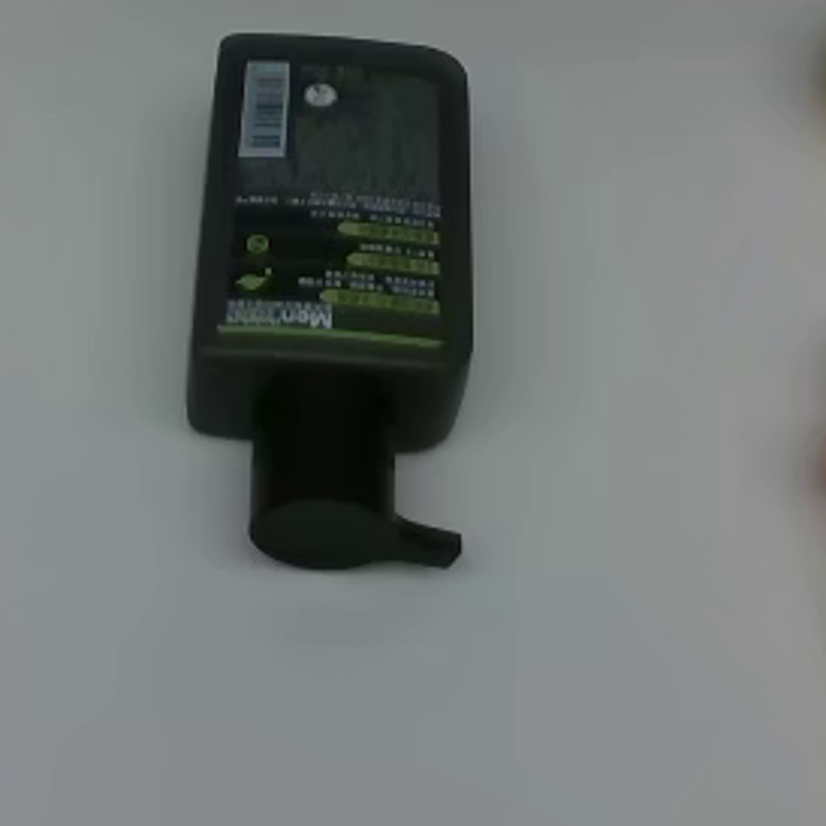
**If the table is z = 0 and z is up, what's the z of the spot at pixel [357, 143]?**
~3.5 cm.

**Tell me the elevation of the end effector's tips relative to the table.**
~24.8 cm.

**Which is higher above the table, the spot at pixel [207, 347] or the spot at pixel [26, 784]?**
The spot at pixel [207, 347].

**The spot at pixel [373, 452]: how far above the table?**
~2.6 cm.

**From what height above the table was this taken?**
~36.6 cm.

